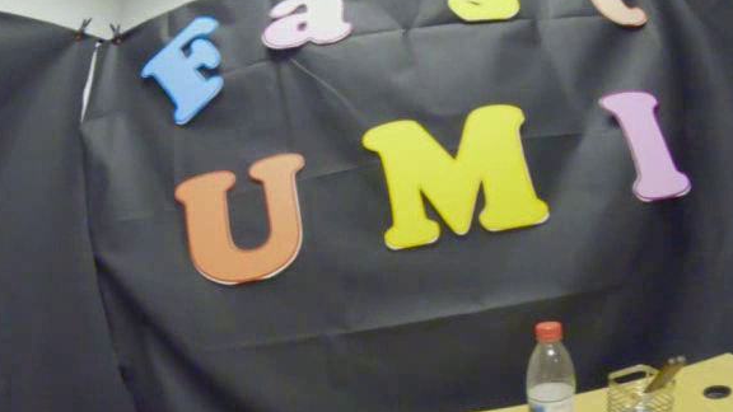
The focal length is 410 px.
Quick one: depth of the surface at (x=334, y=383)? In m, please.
0.780
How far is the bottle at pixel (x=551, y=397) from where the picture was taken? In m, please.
0.404
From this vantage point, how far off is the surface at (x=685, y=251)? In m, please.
0.749
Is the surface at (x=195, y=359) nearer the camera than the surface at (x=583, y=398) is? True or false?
False.
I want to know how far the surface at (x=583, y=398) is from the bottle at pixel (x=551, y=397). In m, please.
0.290
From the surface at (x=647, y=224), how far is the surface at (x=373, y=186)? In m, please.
0.630
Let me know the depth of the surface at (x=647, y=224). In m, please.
0.773
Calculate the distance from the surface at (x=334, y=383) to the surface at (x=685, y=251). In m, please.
0.893
